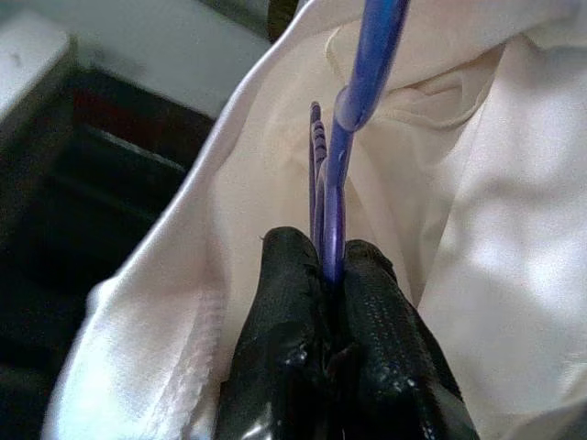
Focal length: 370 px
### How far back from the lens is the spot at (270, 236)?
[A] 3.6 cm
[B] 2.3 cm
[C] 9.0 cm
[D] 5.7 cm
C

### Please report how much more distance separates the camera from the spot at (415, 120) than from the spot at (302, 250).
[A] 12.1 cm
[B] 6.4 cm
[C] 42.4 cm
[D] 22.6 cm
A

### Tell me how far into the scene the spot at (504, 62) sits, measured from the camera.
[A] 16.1 cm
[B] 8.8 cm
A

### how far away is the spot at (420, 336) from the camera in this shot
[A] 40.8 cm
[B] 11.7 cm
[C] 21.9 cm
[D] 6.3 cm
D

### What distance separates the spot at (504, 62) from the spot at (317, 357)?
[A] 16.2 cm
[B] 50.0 cm
[C] 28.5 cm
[D] 87.8 cm
A

